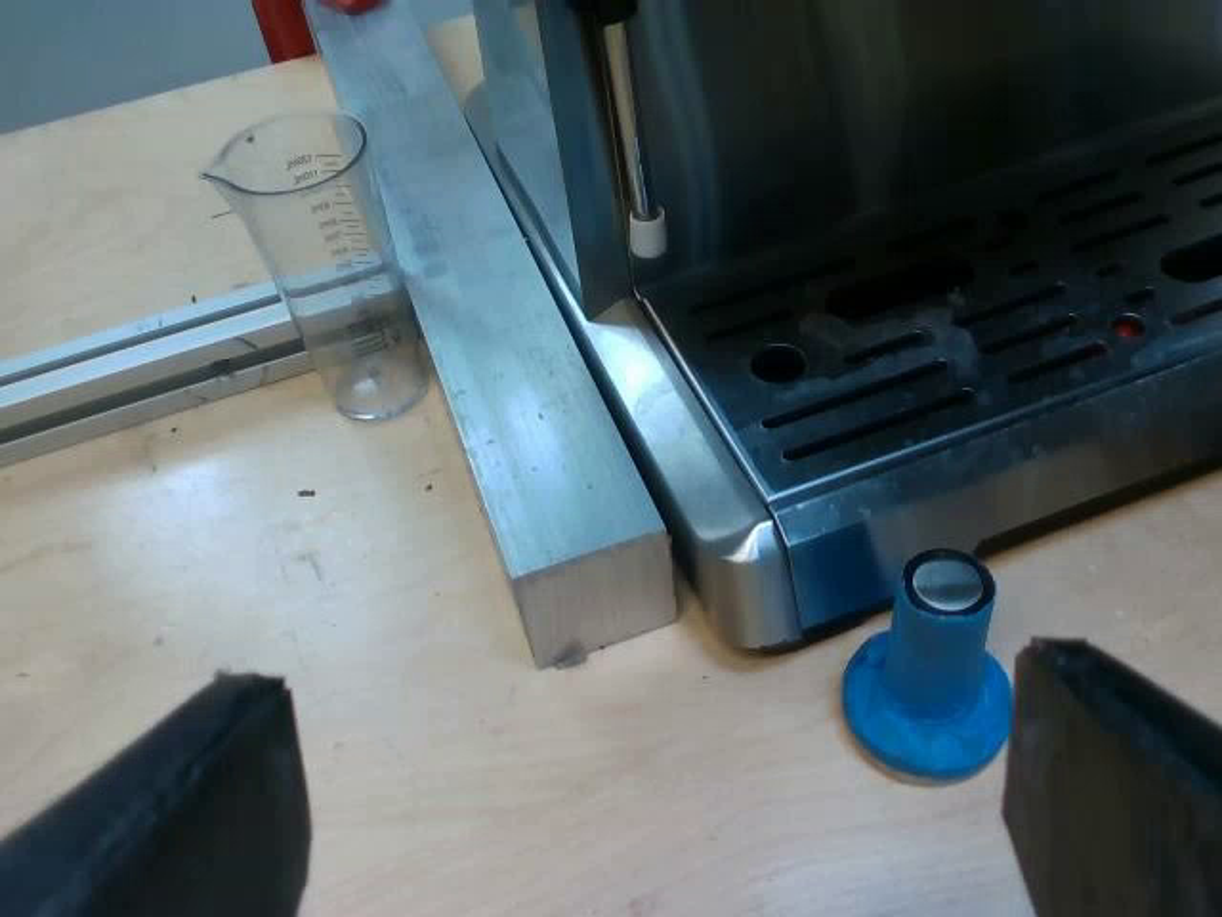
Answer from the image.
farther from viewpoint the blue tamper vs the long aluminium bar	The long aluminium bar.
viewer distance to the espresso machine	42.7 centimetres.
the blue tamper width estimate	4.7 centimetres.
